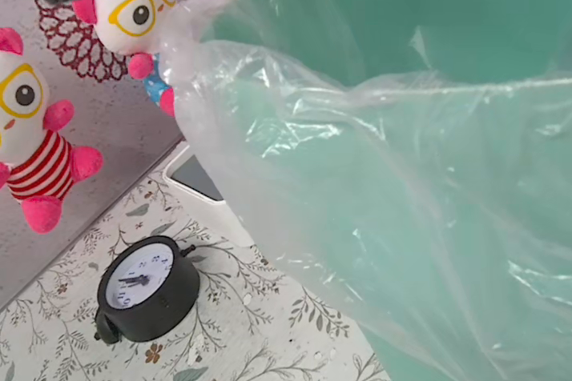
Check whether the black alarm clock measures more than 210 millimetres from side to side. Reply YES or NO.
NO
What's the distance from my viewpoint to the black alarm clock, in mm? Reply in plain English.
From where the picture was taken, the black alarm clock is about 496 millimetres away.
